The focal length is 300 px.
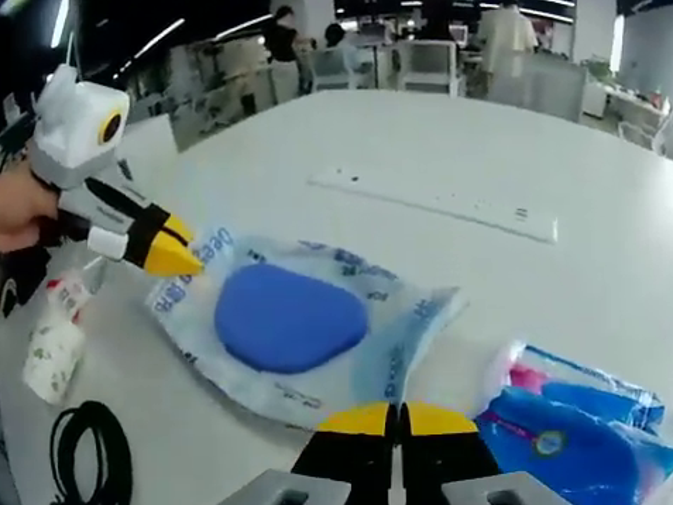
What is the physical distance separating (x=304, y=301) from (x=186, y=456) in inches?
5.31

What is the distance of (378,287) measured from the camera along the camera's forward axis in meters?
0.19

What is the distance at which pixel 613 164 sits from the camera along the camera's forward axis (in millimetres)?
346

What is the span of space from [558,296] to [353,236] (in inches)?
7.21

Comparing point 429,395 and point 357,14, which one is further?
point 357,14

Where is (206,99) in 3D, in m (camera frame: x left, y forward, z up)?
(2.212, 4.077, 2.460)

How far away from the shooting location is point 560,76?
840 mm

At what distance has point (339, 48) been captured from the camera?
7.515 feet

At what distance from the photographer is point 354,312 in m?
0.18

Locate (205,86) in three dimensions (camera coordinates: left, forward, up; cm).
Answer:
(233.9, 414.0, 276.7)

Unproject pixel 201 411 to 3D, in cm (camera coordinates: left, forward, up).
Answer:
(9.4, 16.1, -10.0)

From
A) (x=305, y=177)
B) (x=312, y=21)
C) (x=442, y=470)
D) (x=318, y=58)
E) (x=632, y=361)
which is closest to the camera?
(x=442, y=470)

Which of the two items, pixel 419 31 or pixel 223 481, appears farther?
pixel 419 31

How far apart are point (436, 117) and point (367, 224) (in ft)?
1.31

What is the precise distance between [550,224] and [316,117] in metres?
0.55

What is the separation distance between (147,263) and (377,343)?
0.17 meters

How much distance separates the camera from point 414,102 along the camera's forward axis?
0.66m

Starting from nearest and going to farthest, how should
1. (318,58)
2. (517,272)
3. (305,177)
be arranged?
1. (517,272)
2. (305,177)
3. (318,58)

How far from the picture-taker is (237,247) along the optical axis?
0.823ft

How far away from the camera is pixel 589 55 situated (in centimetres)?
277.9

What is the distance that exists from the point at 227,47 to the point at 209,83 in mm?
707

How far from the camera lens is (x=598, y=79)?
1728 millimetres
